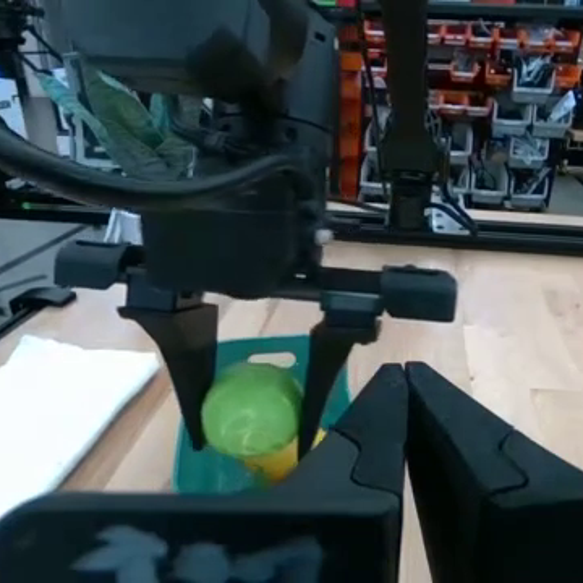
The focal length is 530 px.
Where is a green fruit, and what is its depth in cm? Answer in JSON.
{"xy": [253, 402], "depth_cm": 25.5}
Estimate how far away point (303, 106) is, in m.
0.245
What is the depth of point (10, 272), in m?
2.582
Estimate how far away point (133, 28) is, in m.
0.162
